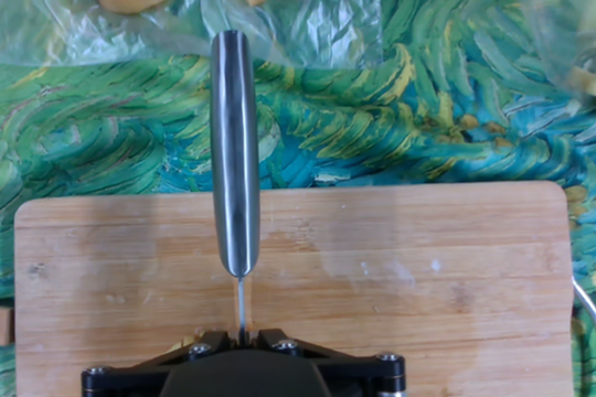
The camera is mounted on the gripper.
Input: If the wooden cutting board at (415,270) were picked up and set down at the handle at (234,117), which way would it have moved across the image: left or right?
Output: left
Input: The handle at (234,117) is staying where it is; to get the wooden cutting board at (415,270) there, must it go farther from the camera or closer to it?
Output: closer
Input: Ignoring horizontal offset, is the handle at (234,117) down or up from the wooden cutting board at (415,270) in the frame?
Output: up
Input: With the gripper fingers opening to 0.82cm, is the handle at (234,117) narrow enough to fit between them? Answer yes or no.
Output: no
